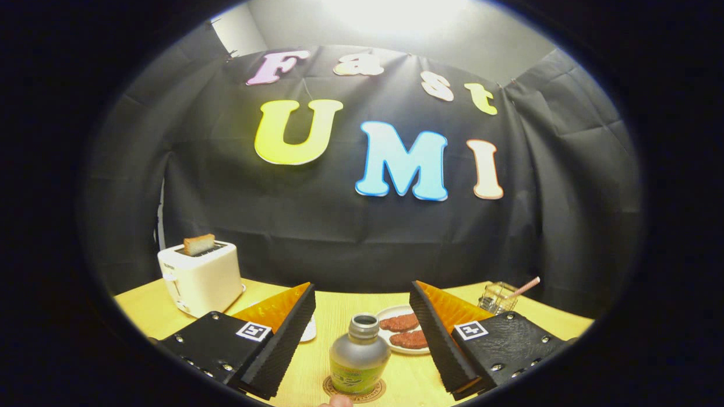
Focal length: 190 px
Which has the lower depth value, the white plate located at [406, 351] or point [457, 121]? The white plate located at [406, 351] is in front.
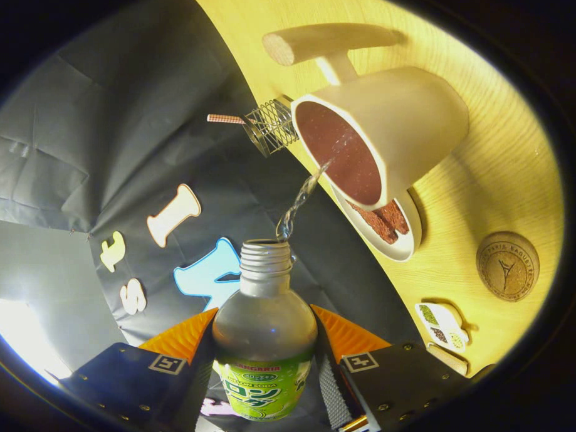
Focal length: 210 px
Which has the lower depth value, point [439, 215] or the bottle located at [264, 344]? The bottle located at [264, 344] is in front.
